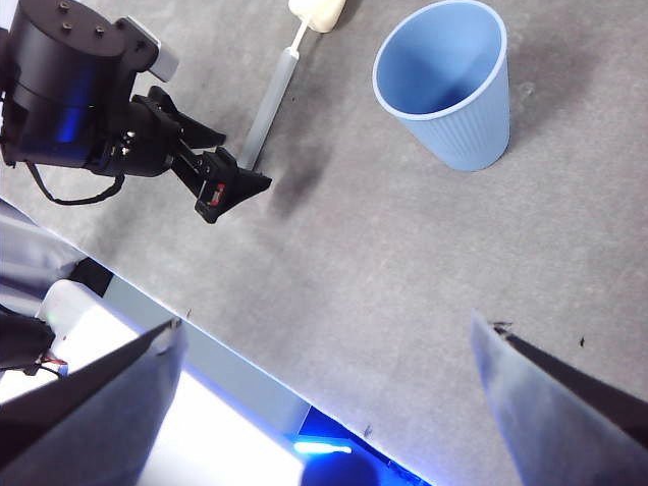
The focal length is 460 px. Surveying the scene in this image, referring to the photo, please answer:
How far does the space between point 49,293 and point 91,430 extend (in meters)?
0.581

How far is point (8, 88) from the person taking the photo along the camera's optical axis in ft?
0.917

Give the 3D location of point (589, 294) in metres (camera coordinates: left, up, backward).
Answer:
(-0.173, -0.034, -0.298)

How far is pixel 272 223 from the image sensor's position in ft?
1.457

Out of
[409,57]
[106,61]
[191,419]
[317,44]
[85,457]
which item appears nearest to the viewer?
[85,457]

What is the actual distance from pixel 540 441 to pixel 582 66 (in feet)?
1.085

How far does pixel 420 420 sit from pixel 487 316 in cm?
8.9

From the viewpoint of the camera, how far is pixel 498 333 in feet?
0.389

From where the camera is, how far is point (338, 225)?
16.03 inches

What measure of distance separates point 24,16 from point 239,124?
25.8cm

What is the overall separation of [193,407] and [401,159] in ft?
0.965

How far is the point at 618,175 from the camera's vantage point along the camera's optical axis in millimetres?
308

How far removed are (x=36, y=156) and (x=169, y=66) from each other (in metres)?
0.117

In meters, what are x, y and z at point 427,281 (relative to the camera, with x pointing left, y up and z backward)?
(-0.080, -0.030, -0.353)

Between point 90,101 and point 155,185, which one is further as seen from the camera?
point 155,185

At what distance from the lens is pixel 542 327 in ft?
1.005

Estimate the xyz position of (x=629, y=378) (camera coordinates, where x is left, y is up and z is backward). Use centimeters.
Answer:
(-18.4, -8.2, -27.6)

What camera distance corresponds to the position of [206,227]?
48.5 cm

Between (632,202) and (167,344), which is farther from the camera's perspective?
(632,202)

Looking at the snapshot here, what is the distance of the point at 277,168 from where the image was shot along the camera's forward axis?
1.508 ft

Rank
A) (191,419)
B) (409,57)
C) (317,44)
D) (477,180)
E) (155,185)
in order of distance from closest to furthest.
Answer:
(409,57), (477,180), (191,419), (317,44), (155,185)

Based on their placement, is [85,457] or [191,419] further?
[191,419]

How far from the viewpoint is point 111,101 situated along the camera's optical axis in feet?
1.030
